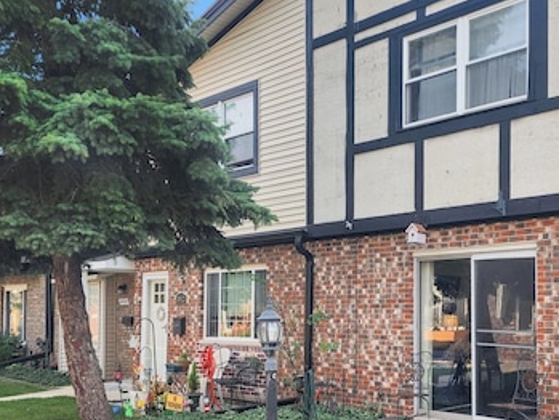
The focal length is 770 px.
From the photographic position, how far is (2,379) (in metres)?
18.7

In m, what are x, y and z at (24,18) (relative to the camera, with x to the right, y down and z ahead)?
(-2.60, -1.96, 8.14)

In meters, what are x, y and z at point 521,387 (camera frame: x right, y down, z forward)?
(2.72, 1.99, 8.46)

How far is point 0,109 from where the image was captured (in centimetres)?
751

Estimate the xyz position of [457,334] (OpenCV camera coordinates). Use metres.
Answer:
(2.22, 1.55, 9.45)

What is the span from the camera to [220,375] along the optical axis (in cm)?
1277

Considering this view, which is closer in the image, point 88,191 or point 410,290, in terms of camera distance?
point 88,191

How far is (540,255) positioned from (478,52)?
2.61m

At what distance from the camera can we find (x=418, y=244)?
9.68m

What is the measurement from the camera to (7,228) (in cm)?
752

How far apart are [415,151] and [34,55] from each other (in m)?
4.64

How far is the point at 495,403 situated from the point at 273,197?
502 cm

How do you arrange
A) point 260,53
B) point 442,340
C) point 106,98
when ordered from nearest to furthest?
point 106,98
point 442,340
point 260,53

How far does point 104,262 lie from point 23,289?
26.1 ft

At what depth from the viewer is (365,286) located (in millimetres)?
10481

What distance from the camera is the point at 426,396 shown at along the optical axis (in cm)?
967

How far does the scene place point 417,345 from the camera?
32.1 ft

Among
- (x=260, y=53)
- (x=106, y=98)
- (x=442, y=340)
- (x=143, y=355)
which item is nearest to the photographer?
(x=106, y=98)

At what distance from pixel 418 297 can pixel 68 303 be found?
430 cm

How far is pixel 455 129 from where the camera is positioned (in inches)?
364

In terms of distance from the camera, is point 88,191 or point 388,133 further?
point 388,133

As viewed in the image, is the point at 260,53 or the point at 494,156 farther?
the point at 260,53

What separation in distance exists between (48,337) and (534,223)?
14.7m
